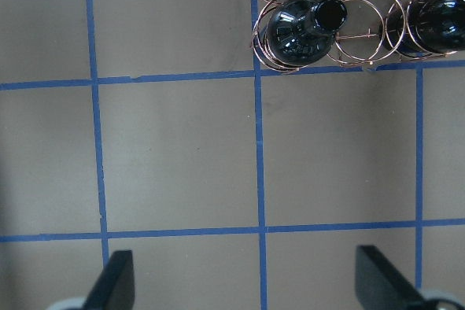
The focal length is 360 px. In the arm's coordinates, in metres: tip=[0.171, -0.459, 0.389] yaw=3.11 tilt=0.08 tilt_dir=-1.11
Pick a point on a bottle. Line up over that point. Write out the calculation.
Bottle: at (294, 18)
Where the gripper would land: (233, 152)
Error right in the picture ~ 0.060 m
Error up in the picture ~ 0.154 m
Picture right, in the arm's axes = (cos(yaw), sin(yaw)) = (cos(3.11), sin(3.11)) = (-1.000, 0.032)
Picture up, in the arm's axes = (-sin(yaw), cos(yaw)) = (-0.032, -1.000)
Move = error right * picture right + error up * picture up = 0.060 * (-1.000, 0.032) + 0.154 * (-0.032, -1.000) = (-0.065, -0.152) m
Target = tip + move = (0.171, -0.459) + (-0.065, -0.152) = (0.106, -0.611) m
Distance to move = sqrt((-0.065)**2 + (-0.152)**2) = 0.165 m
Lined up already (within 0.02 m)? 0.165 >= 0.02, so no
